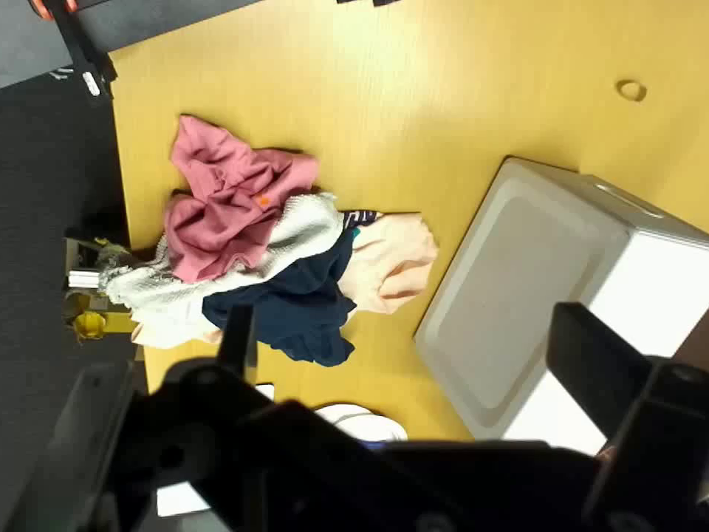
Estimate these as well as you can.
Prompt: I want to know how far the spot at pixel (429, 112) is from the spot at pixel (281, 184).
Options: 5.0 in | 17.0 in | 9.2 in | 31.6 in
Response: 9.2 in

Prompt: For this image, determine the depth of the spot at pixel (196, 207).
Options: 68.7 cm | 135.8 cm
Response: 68.7 cm

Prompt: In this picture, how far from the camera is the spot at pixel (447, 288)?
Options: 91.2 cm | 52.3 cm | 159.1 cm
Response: 91.2 cm

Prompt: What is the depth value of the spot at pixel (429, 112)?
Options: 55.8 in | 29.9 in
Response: 29.9 in

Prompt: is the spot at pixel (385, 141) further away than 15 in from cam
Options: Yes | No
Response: Yes

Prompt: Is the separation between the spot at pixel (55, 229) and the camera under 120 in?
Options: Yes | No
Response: Yes

